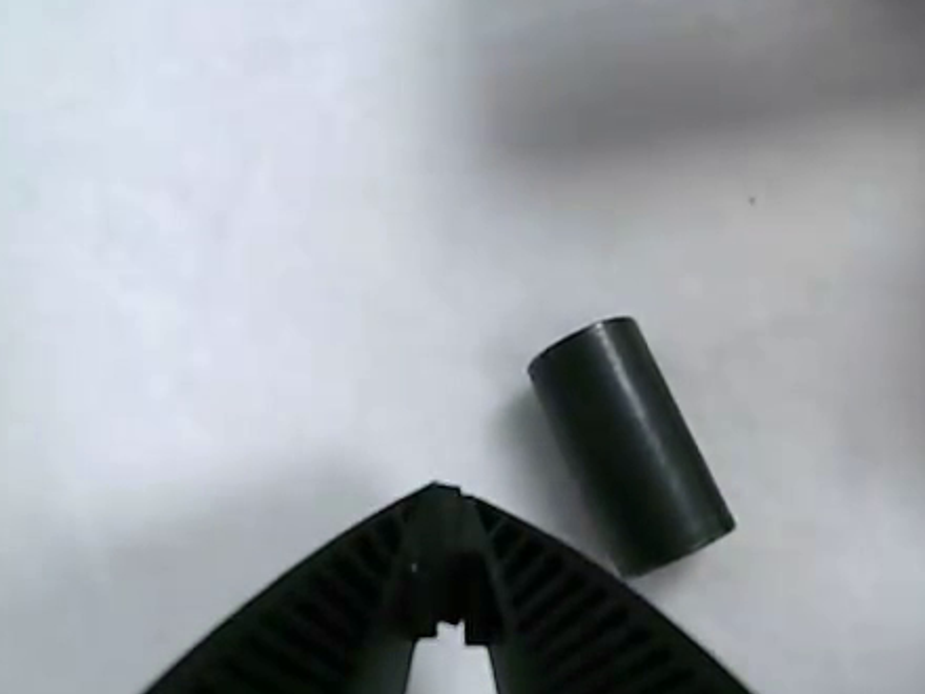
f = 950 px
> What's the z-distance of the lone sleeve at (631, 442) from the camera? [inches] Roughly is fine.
5 inches
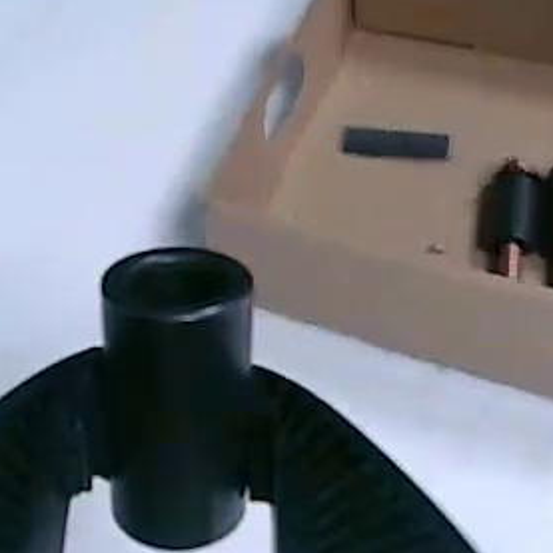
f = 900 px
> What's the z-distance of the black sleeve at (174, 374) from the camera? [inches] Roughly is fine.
5 inches
